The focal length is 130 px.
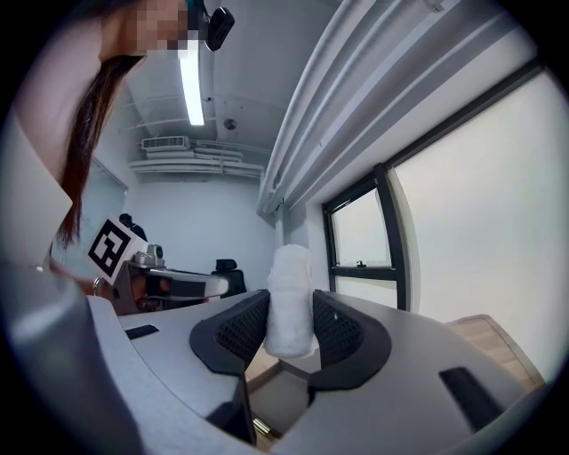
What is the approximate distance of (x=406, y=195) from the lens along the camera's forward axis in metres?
0.81

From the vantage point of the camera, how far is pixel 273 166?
126.9 cm

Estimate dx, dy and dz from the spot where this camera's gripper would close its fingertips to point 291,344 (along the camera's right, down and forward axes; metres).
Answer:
(0.009, 0.037, -0.025)

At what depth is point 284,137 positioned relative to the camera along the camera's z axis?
91.7 cm

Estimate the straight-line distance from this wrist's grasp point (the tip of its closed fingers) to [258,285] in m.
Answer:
2.42

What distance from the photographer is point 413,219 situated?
76.3cm

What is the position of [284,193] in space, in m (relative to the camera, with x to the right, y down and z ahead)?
(-0.057, -0.440, 1.802)

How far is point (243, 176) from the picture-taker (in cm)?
271.5

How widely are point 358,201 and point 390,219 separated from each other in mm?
452

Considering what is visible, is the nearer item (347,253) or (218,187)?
(347,253)

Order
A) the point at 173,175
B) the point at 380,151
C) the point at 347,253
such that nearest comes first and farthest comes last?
the point at 380,151, the point at 347,253, the point at 173,175

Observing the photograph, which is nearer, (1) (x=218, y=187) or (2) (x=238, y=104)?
(2) (x=238, y=104)

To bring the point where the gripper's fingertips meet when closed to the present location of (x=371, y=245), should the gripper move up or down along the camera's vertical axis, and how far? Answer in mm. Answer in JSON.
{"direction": "down", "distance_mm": 136}

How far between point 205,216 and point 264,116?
80.57 inches

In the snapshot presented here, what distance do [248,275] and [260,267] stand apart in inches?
10.37

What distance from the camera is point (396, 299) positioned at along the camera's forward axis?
810 millimetres

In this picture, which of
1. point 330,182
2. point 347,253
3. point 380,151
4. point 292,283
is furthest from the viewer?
point 347,253

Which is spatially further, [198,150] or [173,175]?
[173,175]

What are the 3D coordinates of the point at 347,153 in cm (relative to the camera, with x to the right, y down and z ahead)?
(48.9, -60.9, 100.2)

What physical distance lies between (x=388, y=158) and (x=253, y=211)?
2294mm

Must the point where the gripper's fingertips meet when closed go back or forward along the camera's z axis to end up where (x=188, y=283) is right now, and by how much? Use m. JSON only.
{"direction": "forward", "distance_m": 0.020}

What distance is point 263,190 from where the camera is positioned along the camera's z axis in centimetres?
176.3

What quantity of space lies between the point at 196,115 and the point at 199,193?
1.49 meters

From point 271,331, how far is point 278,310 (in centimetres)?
1.8

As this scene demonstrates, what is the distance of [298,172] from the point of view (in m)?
1.36

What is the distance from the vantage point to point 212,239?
2205 millimetres

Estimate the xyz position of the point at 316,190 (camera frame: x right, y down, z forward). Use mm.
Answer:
(313, -393, 1469)
